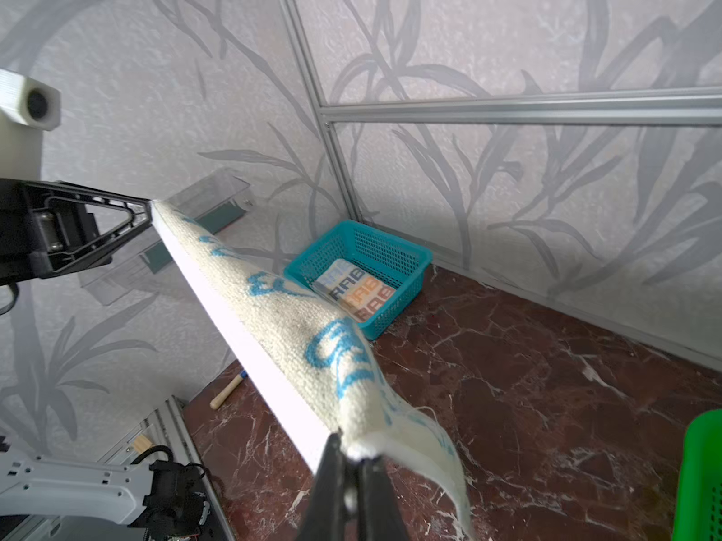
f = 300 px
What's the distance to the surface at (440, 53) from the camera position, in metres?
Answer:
0.554 m
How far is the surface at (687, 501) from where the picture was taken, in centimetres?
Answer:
36.6 cm
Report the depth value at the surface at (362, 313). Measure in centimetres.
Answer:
75.7 cm
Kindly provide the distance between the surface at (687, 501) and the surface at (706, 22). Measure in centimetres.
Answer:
49.7 cm
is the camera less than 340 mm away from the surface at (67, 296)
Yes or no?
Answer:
no
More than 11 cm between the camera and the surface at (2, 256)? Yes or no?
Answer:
yes
